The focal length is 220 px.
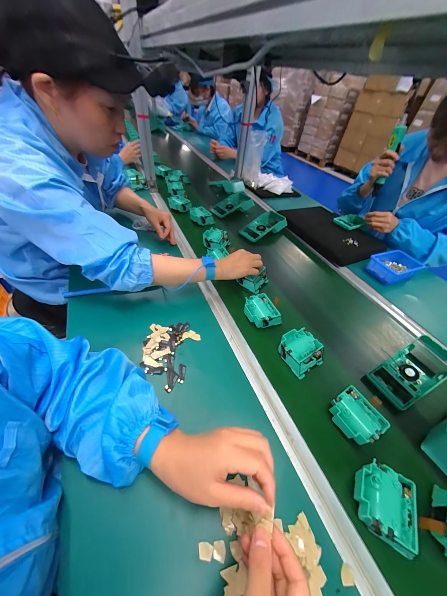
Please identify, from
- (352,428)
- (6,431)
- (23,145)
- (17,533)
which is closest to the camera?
(17,533)

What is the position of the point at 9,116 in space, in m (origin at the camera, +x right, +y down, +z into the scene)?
(-0.391, -0.332, 0.400)

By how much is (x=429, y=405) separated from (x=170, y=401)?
49.5 cm

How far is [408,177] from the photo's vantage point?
82.4cm

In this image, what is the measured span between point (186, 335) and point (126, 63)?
19.65 inches

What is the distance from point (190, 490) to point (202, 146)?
222.7 cm

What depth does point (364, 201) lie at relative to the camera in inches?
36.12

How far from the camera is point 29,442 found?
24.0cm

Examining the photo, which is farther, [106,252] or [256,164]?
[256,164]

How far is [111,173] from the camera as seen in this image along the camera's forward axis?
0.687 meters

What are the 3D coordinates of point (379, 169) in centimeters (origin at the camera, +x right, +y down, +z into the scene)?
(54.6, -45.0, 76.4)

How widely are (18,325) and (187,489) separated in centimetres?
31.4

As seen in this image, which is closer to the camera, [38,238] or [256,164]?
[38,238]

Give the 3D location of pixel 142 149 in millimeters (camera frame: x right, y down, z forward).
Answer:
(-420, -773, 1139)

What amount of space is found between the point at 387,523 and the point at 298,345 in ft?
0.834

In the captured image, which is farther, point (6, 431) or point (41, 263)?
point (41, 263)

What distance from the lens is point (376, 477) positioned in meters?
0.300

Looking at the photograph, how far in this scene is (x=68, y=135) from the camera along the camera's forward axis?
1.459 feet

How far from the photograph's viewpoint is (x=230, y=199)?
0.953m

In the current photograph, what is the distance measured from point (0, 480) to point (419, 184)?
125.8 cm

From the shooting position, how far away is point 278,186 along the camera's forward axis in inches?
44.39

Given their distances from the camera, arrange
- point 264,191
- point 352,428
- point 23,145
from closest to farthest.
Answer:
point 352,428
point 23,145
point 264,191

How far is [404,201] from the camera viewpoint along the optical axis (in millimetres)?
846
